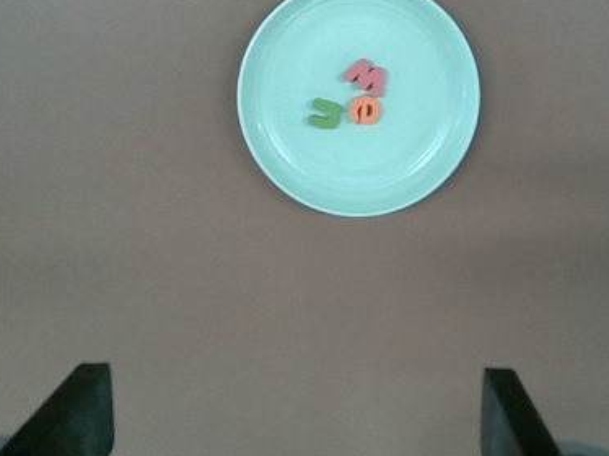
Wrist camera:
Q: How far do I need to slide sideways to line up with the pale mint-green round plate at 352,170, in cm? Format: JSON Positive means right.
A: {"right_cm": 2.2}
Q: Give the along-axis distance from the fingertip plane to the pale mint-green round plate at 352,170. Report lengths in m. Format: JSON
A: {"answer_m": 0.388}
